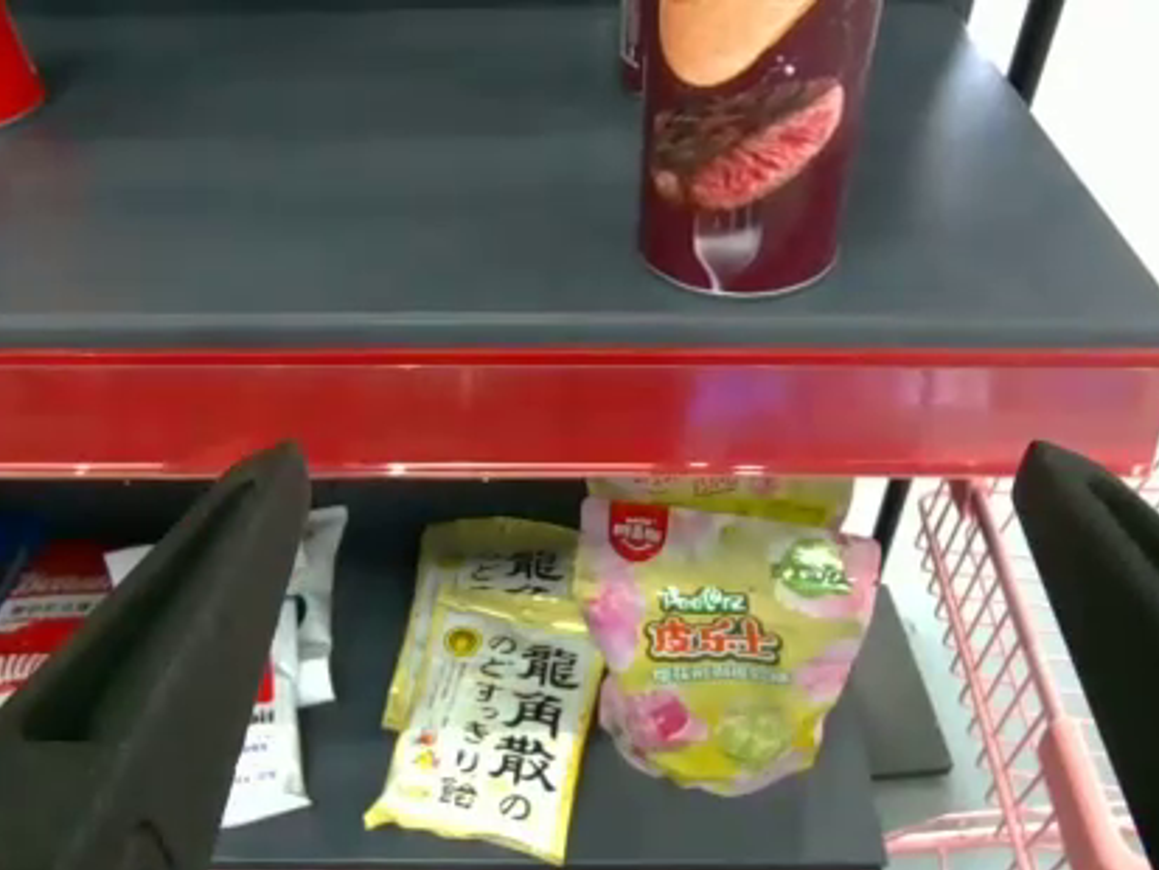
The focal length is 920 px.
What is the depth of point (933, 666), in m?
1.302
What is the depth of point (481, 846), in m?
0.579
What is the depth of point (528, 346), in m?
0.273
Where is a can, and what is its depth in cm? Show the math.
Pixel: (753, 60)
Endpoints: (644, 146), (852, 149)
Size in the image = sqrt((852 - 644)**2 + (149 - 146)**2) = 208 px
Physical size ~ 5.8 cm
Depth = focal length * physical size / size in the image = 920 * 5.8 / 208 = 25.7 cm
